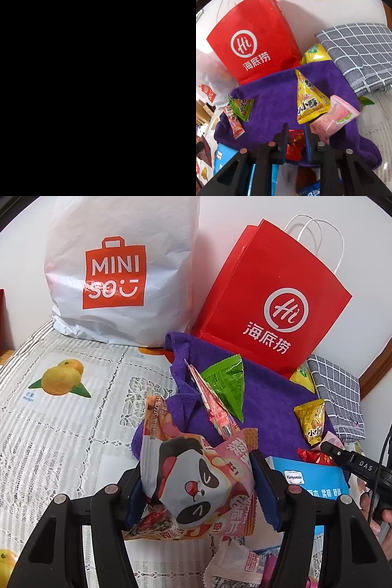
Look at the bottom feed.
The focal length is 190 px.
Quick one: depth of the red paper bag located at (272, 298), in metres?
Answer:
The red paper bag located at (272, 298) sits about 0.253 m away.
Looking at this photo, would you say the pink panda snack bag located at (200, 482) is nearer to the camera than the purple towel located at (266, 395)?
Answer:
yes
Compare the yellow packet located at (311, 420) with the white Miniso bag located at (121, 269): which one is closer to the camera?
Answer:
The white Miniso bag, I think.
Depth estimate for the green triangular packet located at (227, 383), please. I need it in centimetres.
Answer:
Its depth is about 23.6 cm.
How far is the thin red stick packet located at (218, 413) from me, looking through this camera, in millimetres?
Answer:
It's roughly 223 mm from the lens.
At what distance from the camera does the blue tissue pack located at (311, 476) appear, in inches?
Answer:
Maybe 6.0 in.
